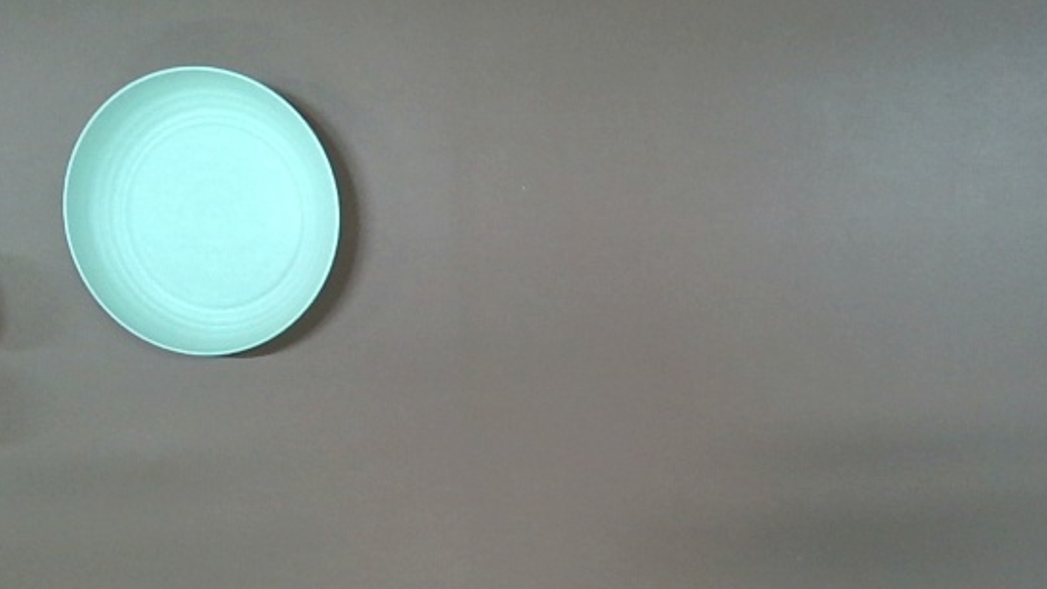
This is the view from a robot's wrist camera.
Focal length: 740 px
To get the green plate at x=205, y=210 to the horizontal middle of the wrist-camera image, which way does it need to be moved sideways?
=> right
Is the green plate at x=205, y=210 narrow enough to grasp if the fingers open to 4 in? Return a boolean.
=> false
